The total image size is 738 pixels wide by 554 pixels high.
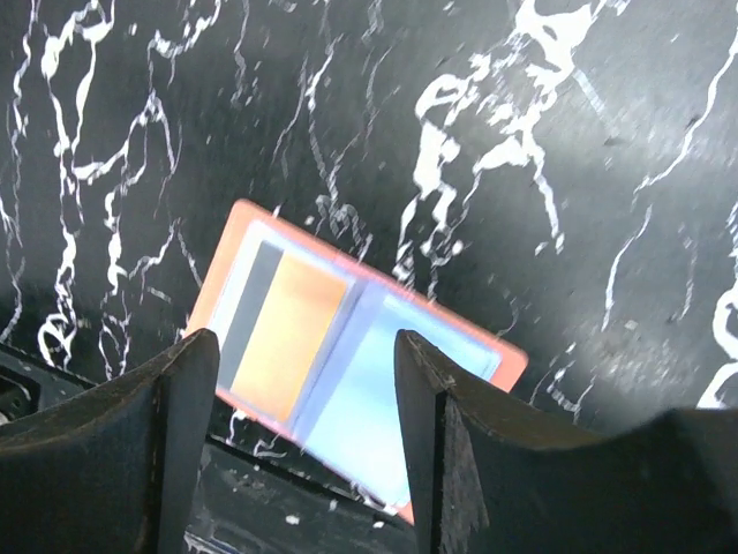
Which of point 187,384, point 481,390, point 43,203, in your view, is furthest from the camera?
point 43,203

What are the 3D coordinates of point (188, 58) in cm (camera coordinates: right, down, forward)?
(-9.1, -11.1, 24.6)

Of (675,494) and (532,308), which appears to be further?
(532,308)

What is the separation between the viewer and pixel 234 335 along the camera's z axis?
0.261m

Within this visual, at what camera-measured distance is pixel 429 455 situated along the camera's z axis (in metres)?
0.104

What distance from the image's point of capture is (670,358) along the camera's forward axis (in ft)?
0.721

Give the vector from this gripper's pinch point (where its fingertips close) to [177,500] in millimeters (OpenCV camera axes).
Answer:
(-23, 30, -41)

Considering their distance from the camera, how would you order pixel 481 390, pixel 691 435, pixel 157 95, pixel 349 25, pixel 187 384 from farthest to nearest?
pixel 157 95 → pixel 349 25 → pixel 187 384 → pixel 481 390 → pixel 691 435

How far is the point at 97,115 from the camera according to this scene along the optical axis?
10.41 inches

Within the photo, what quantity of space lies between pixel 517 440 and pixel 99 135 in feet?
0.919

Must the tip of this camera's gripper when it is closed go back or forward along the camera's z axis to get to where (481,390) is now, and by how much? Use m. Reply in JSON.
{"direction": "back", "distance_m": 0.051}

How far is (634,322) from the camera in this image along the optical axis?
221 mm

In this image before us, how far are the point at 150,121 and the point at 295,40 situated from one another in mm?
90

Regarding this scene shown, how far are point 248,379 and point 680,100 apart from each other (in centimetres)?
23.1

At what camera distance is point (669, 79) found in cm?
20.2

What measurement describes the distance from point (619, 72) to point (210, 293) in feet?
0.696

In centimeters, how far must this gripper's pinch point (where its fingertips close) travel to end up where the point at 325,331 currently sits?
10.2

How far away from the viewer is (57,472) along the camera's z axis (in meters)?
0.058

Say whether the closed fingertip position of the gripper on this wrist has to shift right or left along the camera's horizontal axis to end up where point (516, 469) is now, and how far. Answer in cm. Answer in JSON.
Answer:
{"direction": "right", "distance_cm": 3.7}

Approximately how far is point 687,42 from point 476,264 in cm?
11.5

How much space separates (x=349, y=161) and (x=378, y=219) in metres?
0.031

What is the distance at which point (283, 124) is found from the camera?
241 millimetres

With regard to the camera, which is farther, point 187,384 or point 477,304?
point 477,304

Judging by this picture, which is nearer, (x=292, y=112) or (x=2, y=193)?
(x=292, y=112)

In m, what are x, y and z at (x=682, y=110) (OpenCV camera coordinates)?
(0.121, -0.065, 0.203)

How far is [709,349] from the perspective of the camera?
0.216m

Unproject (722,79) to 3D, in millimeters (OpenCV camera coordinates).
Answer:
(133, -74, 199)
